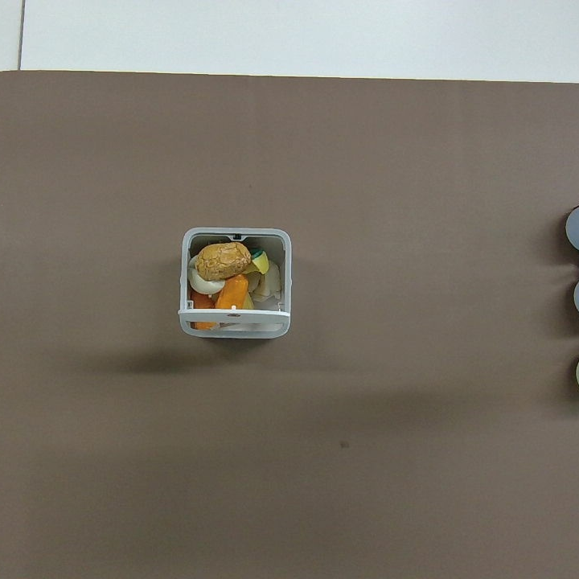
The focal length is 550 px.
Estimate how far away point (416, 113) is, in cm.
92.7
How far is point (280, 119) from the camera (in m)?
0.925
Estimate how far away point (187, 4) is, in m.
0.963
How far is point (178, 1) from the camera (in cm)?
96.0
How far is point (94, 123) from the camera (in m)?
0.921
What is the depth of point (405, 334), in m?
0.875
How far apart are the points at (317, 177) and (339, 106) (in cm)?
13.2
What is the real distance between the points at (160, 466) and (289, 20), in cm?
77.7
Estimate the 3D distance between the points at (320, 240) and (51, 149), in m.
0.466
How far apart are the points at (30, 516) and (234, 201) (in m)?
0.576
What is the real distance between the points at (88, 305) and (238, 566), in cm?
46.0
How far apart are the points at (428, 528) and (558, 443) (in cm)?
24.3
